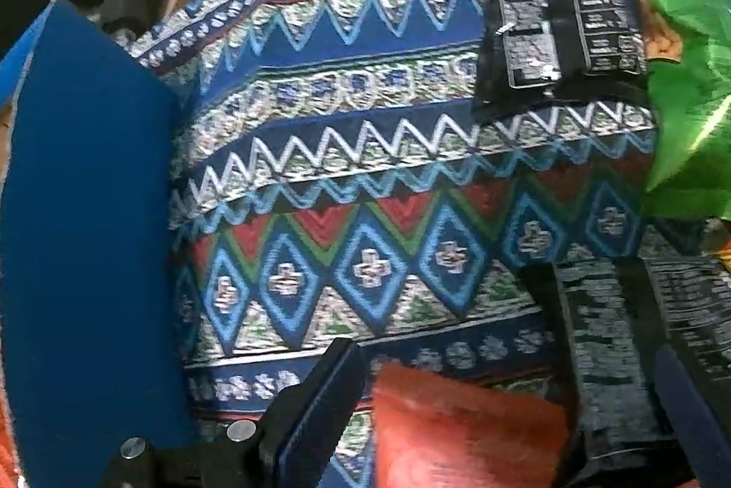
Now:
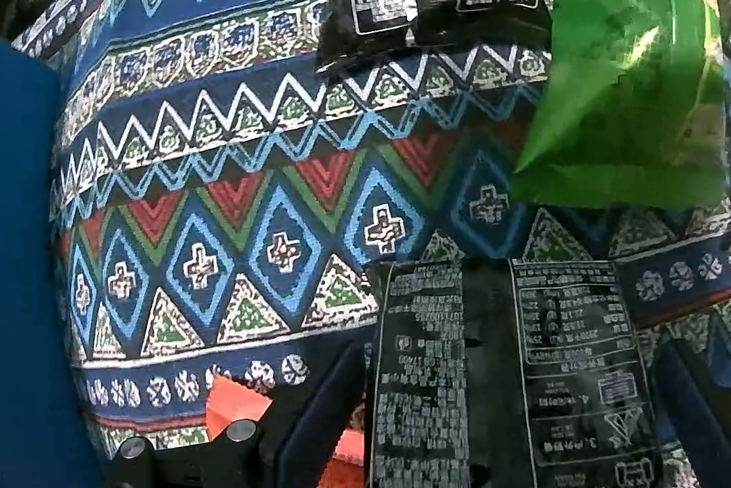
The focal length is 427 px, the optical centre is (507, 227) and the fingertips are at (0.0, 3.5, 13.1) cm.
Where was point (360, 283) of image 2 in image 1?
[516, 282]
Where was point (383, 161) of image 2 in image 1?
[531, 187]
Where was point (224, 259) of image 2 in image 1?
[396, 262]
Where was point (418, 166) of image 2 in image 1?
[558, 192]
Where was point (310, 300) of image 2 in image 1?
[474, 296]
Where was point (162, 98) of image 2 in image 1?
[325, 123]
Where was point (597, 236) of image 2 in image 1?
[690, 244]
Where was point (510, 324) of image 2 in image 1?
[652, 297]
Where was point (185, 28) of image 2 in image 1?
[338, 66]
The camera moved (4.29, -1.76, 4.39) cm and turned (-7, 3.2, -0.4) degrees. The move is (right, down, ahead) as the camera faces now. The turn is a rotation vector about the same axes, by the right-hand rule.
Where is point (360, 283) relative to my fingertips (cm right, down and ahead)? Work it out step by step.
Same point in image 1: (516, 282)
Lens distortion: small
Without the rotation = (516, 282) rotated by (7, -3.2, 0.4) degrees = (492, 230)
Shift in x = 492 - 360 = 132 px
Pixels from centre = 492 - 507 = -15 px
Depth = (focal length * move right - pixels from centre * move ahead) / shift = (427 * 4.29 - (-15) * 4.39) / 132 = (1831.83 - (-65.85)) / 132 = 1897.68 / 132 = 14.4 cm
Right of the camera ~ -5.2 cm
Down from the camera ~ 2.0 cm
From the fingertips = (right, down, depth) - fingertips = (-5.2, 2.0, 14.4) - (0.0, 3.5, 13.1) = (-5.2, -1.5, 1.3) cm
Between the fingers? no
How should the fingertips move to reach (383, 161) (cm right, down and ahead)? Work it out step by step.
Same point in image 1: (531, 187)
Lens distortion: small
Without the rotation = (531, 187) rotated by (7, -3.2, 0.4) degrees = (508, 134)
Shift in x = 508 - 383 = 125 px
Pixels from centre = 508 - 507 = 1 px
Depth = (focal length * move right - pixels from centre * move ahead) / shift = (427 * 4.29 - 1 * 4.39) / 125 = (1831.83 - 4.39) / 125 = 1827.44 / 125 = 14.6 cm
Right of the camera ~ -4.4 cm
Down from the camera ~ -2.4 cm
From the fingertips = (right, down, depth) - fingertips = (-4.4, -2.4, 14.6) - (0.0, 3.5, 13.1) = (-4.4, -5.9, 1.5) cm
Between the fingers? no
